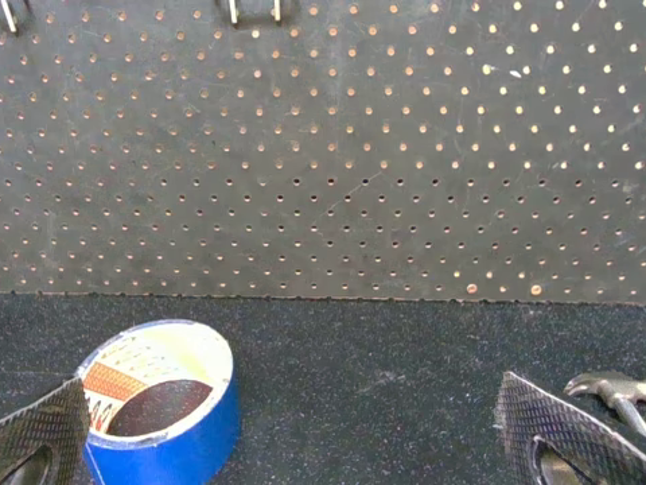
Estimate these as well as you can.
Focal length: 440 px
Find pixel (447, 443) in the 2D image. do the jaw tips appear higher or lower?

Higher.

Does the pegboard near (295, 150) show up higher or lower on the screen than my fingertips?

Higher.

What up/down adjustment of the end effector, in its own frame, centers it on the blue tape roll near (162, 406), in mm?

Down: 151 millimeters.

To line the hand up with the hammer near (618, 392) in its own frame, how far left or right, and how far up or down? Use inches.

Right: 7.6 inches and down: 5.0 inches.

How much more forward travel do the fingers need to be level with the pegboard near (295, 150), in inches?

9.4 inches.

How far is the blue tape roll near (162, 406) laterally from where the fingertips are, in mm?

Left: 87 millimeters.

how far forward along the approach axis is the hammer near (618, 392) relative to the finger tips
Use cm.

12.0 centimeters.

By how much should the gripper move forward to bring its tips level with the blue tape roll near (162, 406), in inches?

5.0 inches.

